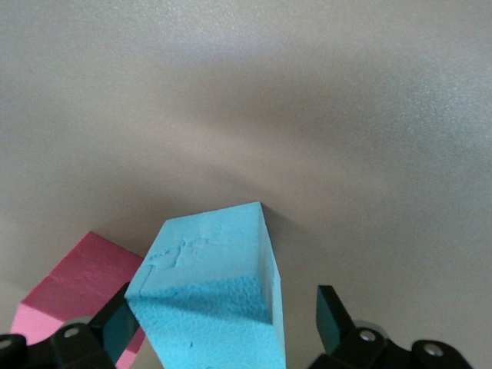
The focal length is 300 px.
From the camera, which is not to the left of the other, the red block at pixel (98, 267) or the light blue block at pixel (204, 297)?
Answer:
the light blue block
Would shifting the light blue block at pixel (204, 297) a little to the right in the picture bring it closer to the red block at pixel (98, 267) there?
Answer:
no
